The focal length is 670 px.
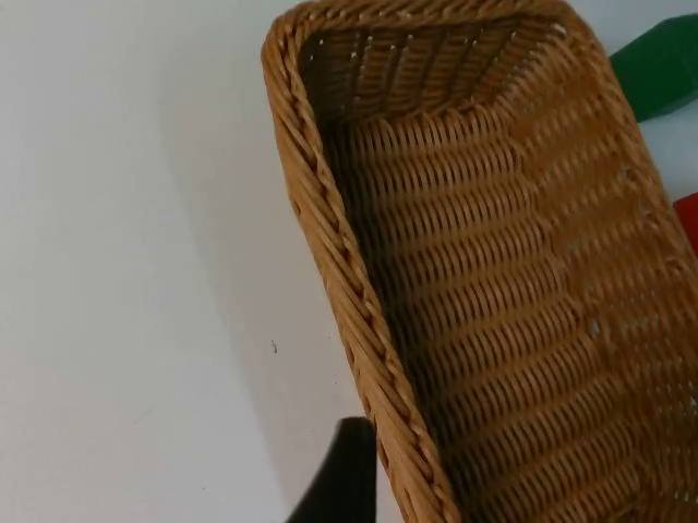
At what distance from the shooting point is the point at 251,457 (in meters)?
0.281

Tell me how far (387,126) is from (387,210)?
0.049 metres

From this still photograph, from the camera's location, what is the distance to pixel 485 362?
0.340 metres

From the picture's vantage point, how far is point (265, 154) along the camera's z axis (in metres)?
0.332

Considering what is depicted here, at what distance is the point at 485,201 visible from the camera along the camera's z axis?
0.372 meters

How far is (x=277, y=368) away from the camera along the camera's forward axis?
0.298 m

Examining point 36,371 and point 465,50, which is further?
point 465,50

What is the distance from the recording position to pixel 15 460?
0.806 feet

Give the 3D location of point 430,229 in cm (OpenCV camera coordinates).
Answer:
(4.0, -2.3, 34.9)

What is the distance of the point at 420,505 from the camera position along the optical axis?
0.234 metres

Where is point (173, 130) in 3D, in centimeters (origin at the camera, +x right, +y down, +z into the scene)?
(-8.4, -6.7, 31.6)

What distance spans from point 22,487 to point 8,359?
0.157 ft

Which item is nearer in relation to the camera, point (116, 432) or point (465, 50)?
point (116, 432)

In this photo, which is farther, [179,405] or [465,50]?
[465,50]

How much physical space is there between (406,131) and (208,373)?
0.554 ft

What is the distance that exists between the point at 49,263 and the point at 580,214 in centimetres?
27.0

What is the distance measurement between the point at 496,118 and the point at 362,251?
13.1cm

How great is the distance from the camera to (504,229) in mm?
373

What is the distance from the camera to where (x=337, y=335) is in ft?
1.038

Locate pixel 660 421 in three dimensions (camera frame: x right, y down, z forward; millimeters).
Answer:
(161, 78, 354)

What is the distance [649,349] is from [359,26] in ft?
0.723
